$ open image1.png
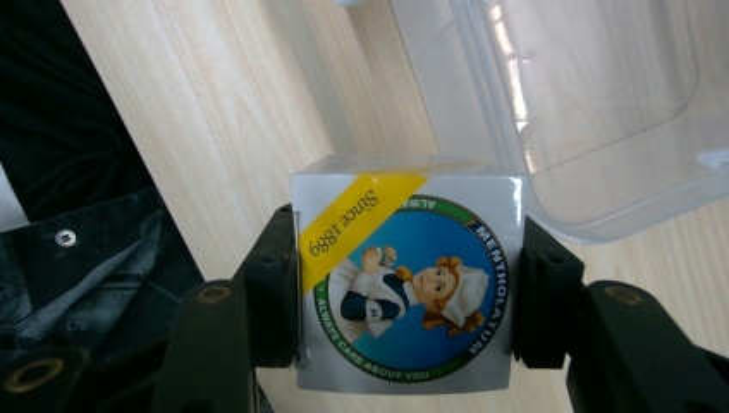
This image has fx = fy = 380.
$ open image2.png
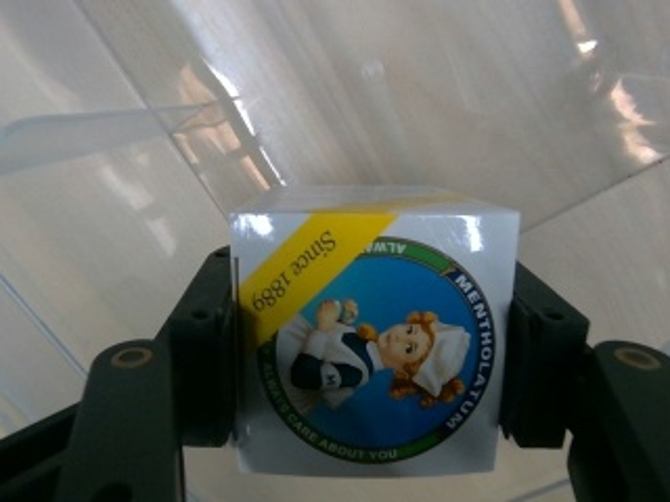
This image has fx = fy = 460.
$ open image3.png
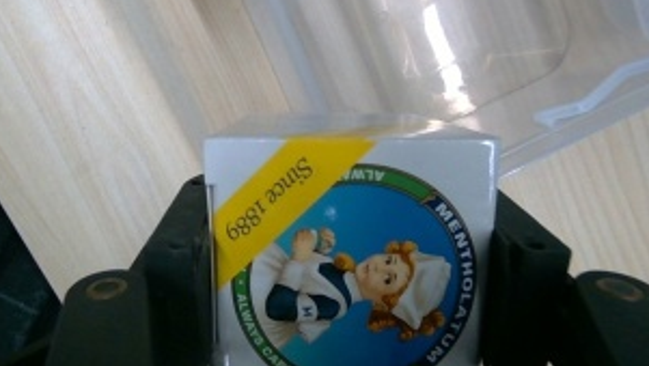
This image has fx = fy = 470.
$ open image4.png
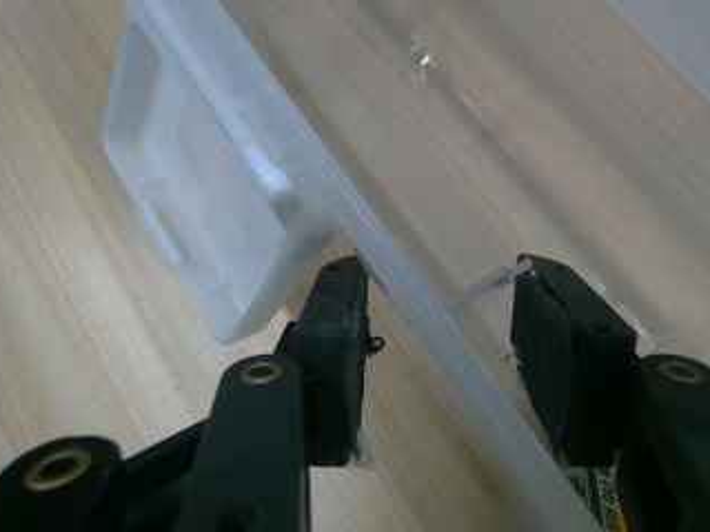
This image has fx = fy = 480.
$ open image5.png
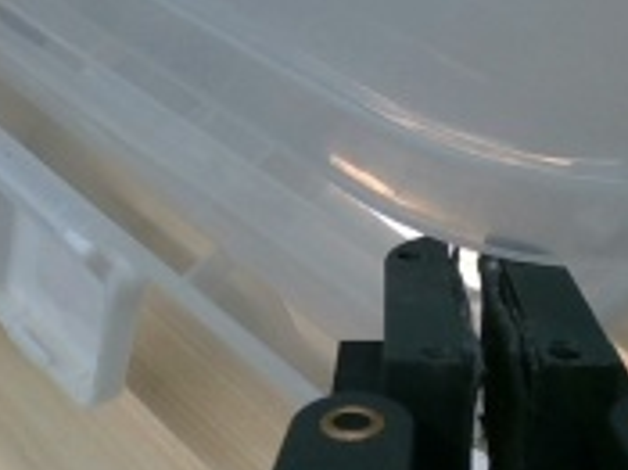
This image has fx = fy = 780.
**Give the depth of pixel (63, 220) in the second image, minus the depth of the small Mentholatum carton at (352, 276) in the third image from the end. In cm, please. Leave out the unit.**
8.2

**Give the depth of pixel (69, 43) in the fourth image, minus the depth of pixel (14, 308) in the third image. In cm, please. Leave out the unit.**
-6.7

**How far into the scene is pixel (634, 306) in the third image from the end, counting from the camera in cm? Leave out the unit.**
6.9

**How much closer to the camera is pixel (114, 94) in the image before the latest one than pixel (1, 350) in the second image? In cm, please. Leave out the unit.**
6.2

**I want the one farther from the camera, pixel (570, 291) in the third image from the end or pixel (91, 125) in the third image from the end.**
pixel (91, 125) in the third image from the end

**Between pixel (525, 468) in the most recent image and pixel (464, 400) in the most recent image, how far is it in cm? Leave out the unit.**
0.9

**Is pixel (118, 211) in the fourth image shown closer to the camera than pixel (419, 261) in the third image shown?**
No.

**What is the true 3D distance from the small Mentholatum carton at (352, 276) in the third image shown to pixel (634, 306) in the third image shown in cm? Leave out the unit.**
4.1

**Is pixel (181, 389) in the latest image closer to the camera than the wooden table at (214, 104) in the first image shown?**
No.

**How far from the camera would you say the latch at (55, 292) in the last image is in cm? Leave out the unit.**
24.1

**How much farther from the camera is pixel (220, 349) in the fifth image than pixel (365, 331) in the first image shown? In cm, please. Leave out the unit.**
21.2

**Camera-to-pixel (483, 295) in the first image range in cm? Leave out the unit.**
8.1

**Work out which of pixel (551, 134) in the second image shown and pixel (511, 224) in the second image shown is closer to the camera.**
pixel (511, 224) in the second image shown

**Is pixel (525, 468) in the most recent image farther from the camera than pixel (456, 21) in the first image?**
No.

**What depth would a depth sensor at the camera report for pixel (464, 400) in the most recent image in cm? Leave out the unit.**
7.9

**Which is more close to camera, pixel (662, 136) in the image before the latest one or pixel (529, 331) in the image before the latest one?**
pixel (529, 331) in the image before the latest one

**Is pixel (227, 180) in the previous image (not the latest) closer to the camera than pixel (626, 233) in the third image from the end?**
Yes.

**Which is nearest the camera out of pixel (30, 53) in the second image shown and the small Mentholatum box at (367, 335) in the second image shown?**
small Mentholatum box at (367, 335) in the second image shown

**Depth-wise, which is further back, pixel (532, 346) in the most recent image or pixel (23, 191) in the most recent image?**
pixel (23, 191) in the most recent image

